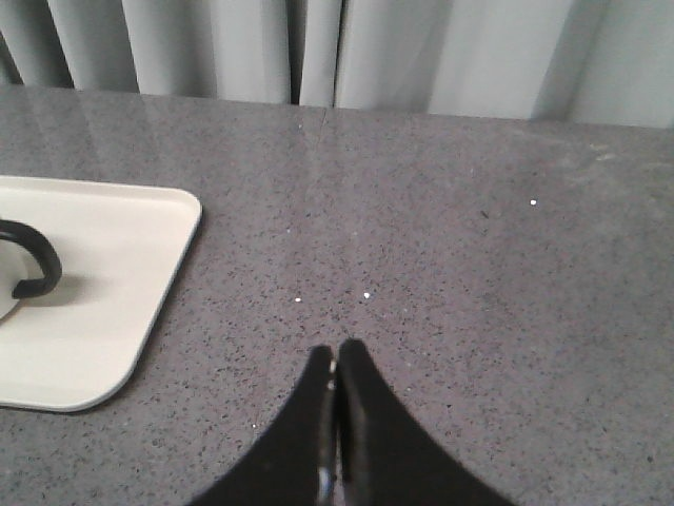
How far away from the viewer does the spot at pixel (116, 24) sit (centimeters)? 62.5
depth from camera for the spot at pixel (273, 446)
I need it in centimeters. 7.4
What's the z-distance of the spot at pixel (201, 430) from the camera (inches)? 12.4
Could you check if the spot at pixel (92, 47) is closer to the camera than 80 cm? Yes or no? Yes
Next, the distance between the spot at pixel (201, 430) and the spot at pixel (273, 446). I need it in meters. 0.264
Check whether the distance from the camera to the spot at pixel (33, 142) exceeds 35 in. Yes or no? No
